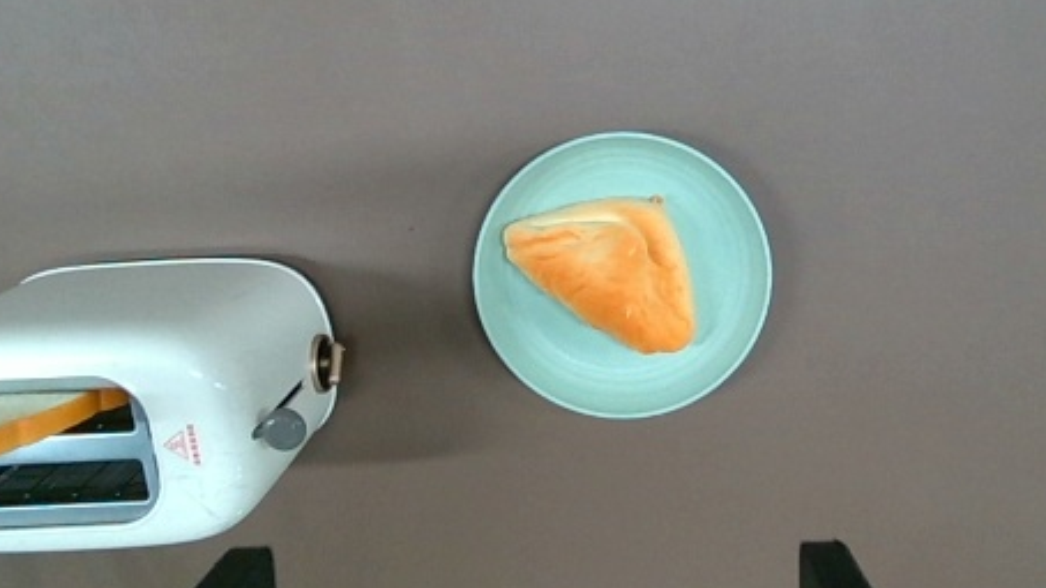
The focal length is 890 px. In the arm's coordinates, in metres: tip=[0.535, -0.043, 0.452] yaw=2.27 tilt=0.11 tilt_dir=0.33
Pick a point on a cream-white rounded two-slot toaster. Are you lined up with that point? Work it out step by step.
Cream-white rounded two-slot toaster: at (220, 351)
Where the gripper would land: (617, 156)
Error right in the image ≈ -0.216 m
Error up in the image ≈ -0.083 m
Image right, in the arm's axes = (cos(yaw), sin(yaw)) = (cos(2.27), sin(2.27)) = (-0.644, 0.765)
Image up, in the arm's axes = (-sin(yaw), cos(yaw)) = (-0.765, -0.644)
Move = error right * image right + error up * image up = -0.216 * (-0.644, 0.765) + (-0.083) * (-0.765, -0.644) = (0.203, -0.112) m
Goal = tip + move = (0.535, -0.043) + (0.203, -0.112) = (0.738, -0.155) m
Distance to move = sqrt(0.203^2 + (-0.112)^2) = 0.232 m
Lined up (within 0.02 m)? 0.232 >= 0.02, so no
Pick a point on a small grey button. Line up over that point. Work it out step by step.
Small grey button: at (282, 427)
Where the gripper would land: (617, 156)
Error right in the image ≈ -0.184 m
Error up in the image ≈ -0.125 m
Image right, in the arm's axes = (cos(yaw), sin(yaw)) = (cos(2.27), sin(2.27)) = (-0.644, 0.765)
Image up, in the arm's axes = (-sin(yaw), cos(yaw)) = (-0.765, -0.644)
Move = error right * image right + error up * image up = -0.184 * (-0.644, 0.765) + (-0.125) * (-0.765, -0.644) = (0.214, -0.060) m
Goal = tip + move = (0.535, -0.043) + (0.214, -0.060) = (0.749, -0.103) m
Distance to move = sqrt(0.214^2 + (-0.060)^2) = 0.222 m
Already lined up (within 0.02 m)? 0.222 >= 0.02, so no
